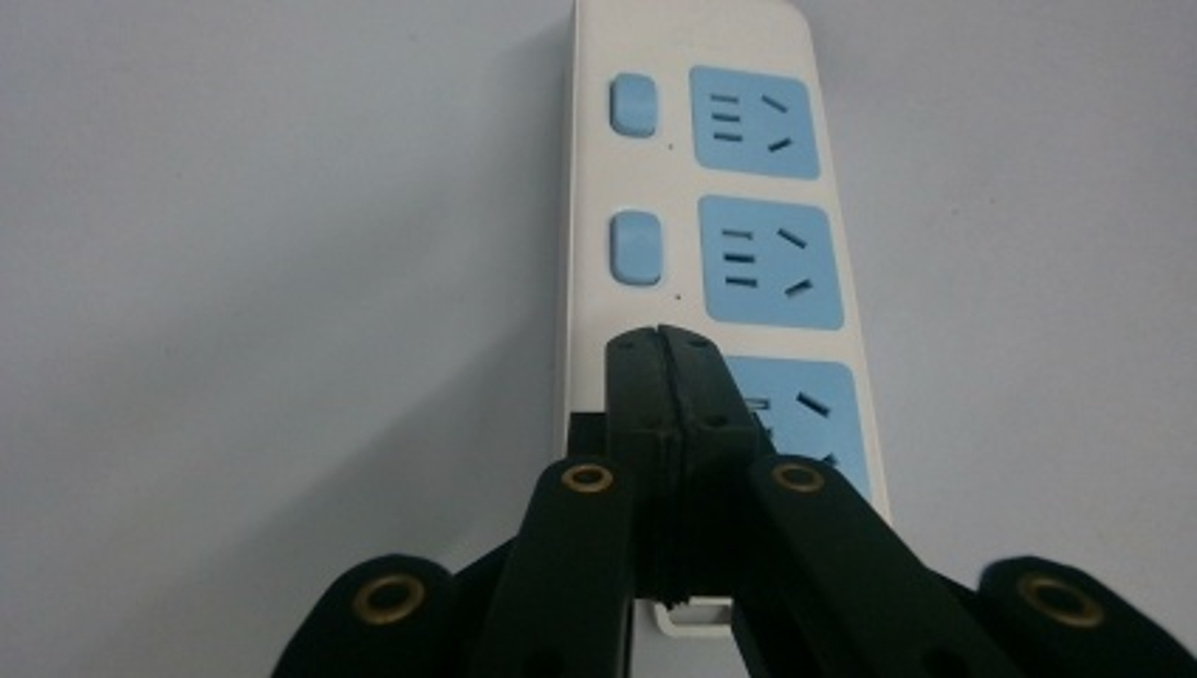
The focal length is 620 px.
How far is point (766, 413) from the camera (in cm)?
13.7
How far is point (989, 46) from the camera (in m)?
0.236
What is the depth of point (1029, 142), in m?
0.221
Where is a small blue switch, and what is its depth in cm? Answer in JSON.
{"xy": [636, 250], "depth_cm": 14.3}
